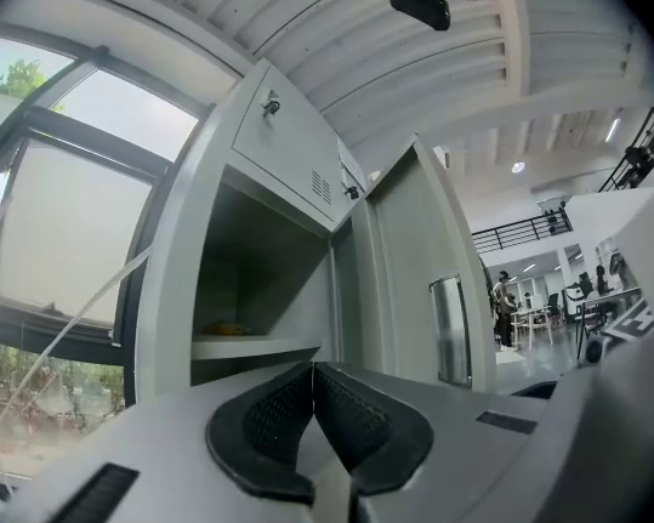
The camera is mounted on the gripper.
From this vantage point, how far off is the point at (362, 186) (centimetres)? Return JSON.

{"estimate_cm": 66.7}

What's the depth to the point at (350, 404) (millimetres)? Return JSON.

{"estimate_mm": 70}

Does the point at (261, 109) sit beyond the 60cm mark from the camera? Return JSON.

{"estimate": false}

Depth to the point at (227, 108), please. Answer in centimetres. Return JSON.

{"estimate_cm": 20.8}

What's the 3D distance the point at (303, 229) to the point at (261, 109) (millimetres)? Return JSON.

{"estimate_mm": 250}

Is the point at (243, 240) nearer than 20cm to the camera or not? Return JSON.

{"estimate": false}

